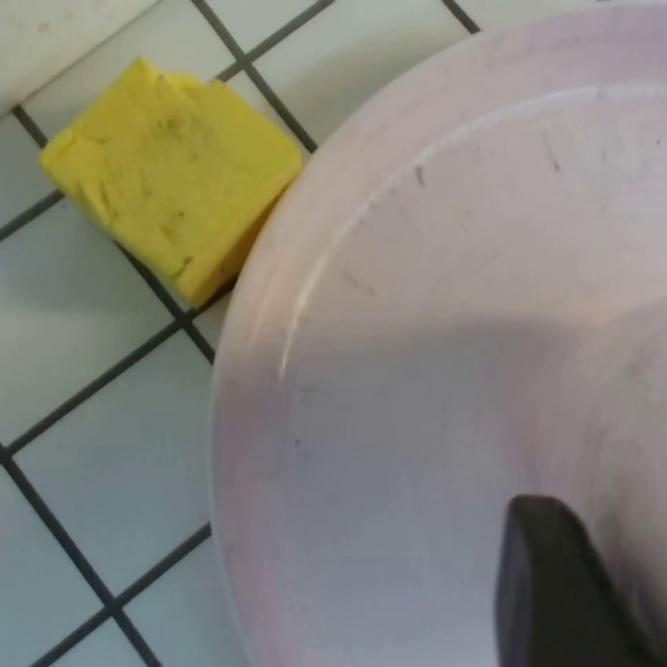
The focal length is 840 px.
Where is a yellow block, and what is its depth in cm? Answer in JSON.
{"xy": [178, 174], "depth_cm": 17.2}
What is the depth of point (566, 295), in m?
0.186
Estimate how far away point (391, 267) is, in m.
0.186
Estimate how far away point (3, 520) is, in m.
0.187
